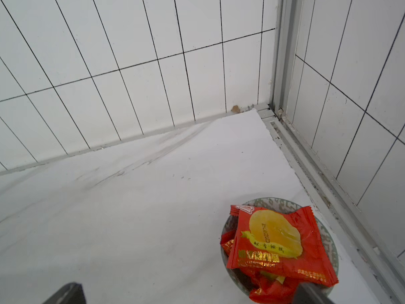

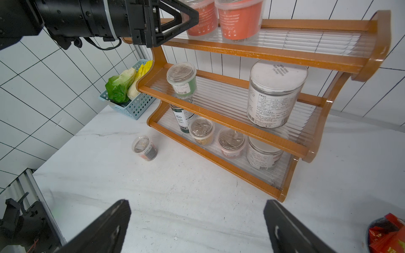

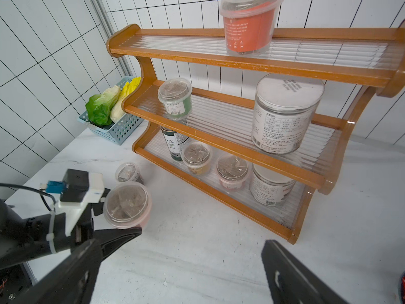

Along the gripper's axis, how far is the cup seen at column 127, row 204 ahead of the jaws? Around 16.6 centimetres
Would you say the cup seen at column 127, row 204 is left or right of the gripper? Left
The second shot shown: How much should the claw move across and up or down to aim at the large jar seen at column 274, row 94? Right: 12.1 centimetres; up: 3.0 centimetres
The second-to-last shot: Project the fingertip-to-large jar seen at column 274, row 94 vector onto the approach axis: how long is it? Around 16.1 centimetres
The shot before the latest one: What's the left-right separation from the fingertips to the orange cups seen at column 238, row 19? Right: 6.0 centimetres
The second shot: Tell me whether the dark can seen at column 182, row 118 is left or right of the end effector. Left
